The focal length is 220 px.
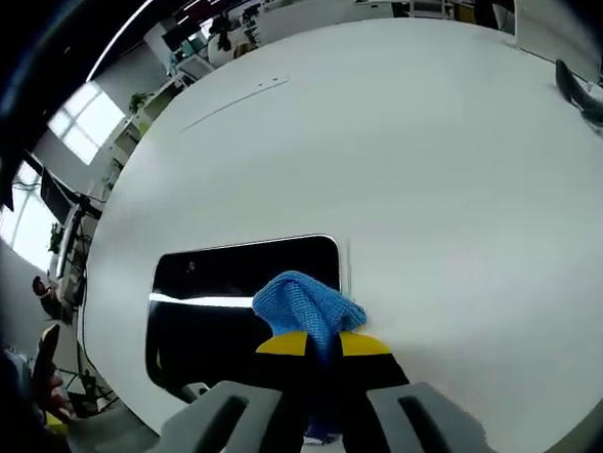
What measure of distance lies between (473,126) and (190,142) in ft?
1.477

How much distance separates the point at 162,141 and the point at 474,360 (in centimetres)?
69.5

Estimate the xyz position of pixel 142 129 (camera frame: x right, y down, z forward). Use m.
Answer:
(-2.874, -1.774, 2.805)

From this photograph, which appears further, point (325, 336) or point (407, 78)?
point (407, 78)

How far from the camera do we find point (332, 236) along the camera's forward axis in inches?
6.44

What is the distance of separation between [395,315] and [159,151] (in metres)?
0.579

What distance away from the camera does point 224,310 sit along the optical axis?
6.40 inches

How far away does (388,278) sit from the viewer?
0.136 m

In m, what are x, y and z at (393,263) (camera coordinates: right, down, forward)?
(0.064, 0.026, 0.139)

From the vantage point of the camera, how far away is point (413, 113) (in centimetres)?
19.9

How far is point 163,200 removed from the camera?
0.968 ft

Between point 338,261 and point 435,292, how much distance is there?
7.2 centimetres

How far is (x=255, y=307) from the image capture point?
0.403ft

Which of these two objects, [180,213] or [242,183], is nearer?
[242,183]

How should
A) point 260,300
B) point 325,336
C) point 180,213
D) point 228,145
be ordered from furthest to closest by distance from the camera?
point 228,145 > point 180,213 > point 260,300 > point 325,336

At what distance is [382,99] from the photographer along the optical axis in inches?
8.89

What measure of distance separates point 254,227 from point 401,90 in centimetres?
25.8

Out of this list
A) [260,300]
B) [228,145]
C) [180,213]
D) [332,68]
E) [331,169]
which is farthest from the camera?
[332,68]

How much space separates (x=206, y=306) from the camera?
0.561 ft

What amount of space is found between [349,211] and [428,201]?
66 mm

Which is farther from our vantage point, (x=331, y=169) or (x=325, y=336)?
(x=331, y=169)

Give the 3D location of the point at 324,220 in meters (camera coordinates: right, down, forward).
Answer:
(0.018, -0.005, 0.173)

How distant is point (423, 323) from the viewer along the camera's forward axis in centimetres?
11.3
